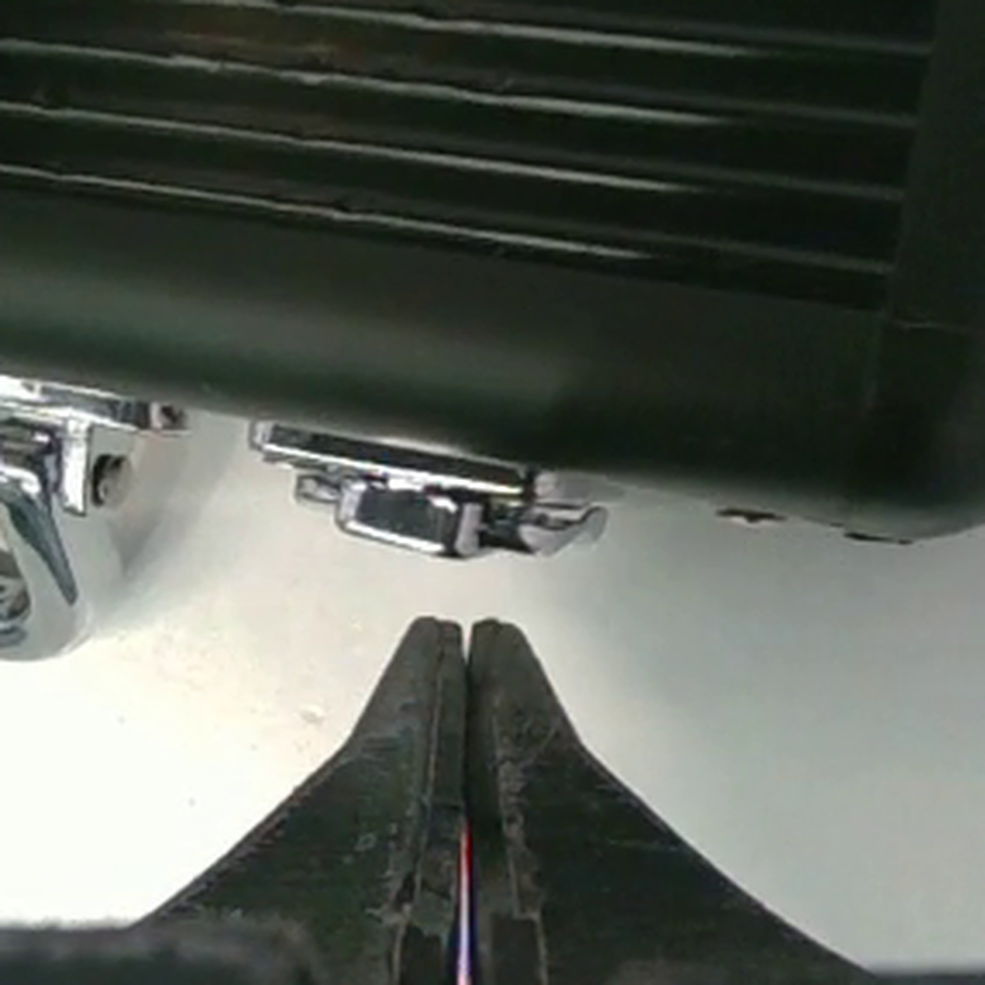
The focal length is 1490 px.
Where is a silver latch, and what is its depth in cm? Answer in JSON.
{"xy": [415, 497], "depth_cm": 12.4}
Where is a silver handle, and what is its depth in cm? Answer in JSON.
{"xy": [12, 614], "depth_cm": 17.8}
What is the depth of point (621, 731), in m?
0.168
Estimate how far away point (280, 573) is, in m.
0.179
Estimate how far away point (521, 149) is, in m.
0.107
